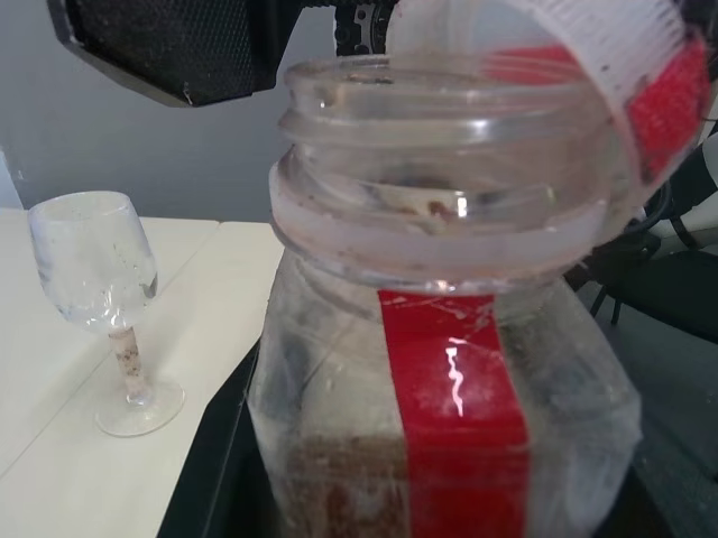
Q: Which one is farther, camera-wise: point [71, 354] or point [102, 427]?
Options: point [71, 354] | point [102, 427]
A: point [71, 354]
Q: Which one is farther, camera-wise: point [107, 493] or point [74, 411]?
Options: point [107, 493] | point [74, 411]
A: point [74, 411]
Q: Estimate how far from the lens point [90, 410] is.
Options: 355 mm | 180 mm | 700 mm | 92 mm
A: 355 mm
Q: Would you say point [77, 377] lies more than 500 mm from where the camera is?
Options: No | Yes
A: No
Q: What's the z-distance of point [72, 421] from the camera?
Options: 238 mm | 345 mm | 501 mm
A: 345 mm
